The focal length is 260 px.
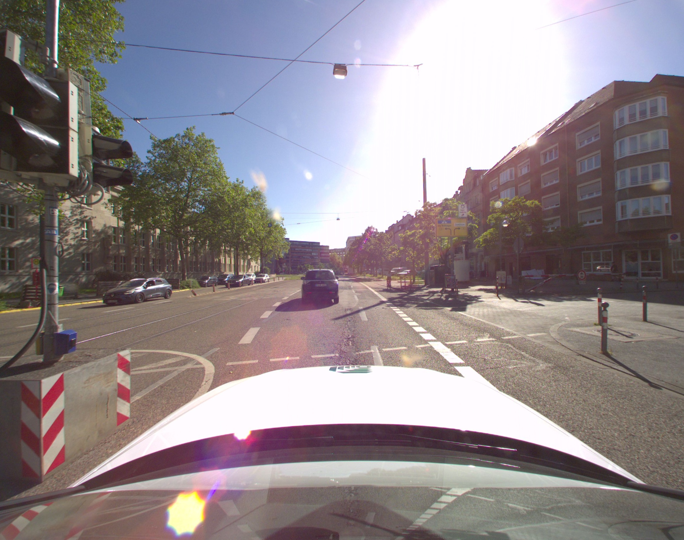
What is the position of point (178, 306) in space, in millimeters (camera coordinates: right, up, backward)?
(-8461, -1887, -12881)

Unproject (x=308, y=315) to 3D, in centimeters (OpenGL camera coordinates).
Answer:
(-133, -161, -884)

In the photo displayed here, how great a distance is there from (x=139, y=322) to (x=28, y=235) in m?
25.4

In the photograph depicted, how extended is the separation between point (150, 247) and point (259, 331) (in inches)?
1591

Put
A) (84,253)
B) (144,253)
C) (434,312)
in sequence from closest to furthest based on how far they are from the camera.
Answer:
(434,312) → (84,253) → (144,253)

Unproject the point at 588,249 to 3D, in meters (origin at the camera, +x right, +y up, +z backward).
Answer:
(22.89, 1.79, -24.28)

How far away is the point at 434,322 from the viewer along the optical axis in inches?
291

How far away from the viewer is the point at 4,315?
12.4 metres

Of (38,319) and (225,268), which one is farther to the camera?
(225,268)

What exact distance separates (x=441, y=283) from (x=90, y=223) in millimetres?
37513

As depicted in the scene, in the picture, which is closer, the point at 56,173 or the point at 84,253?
the point at 56,173

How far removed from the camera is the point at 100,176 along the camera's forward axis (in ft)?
7.79

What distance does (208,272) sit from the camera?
2129 inches

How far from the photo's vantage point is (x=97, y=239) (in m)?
28.9

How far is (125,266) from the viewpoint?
109ft

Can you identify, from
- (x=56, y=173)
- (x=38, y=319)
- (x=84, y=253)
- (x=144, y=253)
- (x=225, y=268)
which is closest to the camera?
(x=56, y=173)

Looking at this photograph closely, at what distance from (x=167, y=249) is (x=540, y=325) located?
1938 inches

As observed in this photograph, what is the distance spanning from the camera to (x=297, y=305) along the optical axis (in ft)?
38.1

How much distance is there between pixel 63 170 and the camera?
2.12 m

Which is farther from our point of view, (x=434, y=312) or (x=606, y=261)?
(x=606, y=261)

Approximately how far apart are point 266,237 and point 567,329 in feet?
149

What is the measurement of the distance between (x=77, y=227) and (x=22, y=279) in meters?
7.07

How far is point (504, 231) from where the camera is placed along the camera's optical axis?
798 inches
